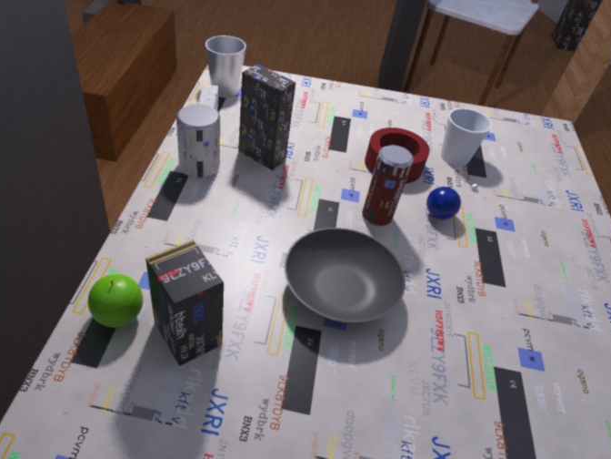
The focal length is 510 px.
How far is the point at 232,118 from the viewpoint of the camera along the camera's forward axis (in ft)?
3.436

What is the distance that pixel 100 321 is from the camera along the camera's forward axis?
64.1 centimetres

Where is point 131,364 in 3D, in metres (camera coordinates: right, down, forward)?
(-0.221, 0.172, 0.639)

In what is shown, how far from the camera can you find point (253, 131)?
3.014 feet

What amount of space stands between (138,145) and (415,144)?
1.512m

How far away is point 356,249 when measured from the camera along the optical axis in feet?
2.648

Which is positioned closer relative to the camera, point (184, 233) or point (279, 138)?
point (184, 233)

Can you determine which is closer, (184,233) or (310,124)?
(184,233)

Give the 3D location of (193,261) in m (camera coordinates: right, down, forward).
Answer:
(-0.132, 0.038, 0.597)

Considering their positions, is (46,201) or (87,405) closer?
(87,405)

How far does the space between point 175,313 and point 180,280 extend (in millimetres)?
37

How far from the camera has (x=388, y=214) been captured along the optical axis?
33.72 inches

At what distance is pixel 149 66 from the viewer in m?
2.242

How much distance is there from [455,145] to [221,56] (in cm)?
48.8

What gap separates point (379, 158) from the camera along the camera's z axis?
2.616 feet

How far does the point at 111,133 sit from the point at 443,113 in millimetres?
1345

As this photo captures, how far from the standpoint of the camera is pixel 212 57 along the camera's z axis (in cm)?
103.1
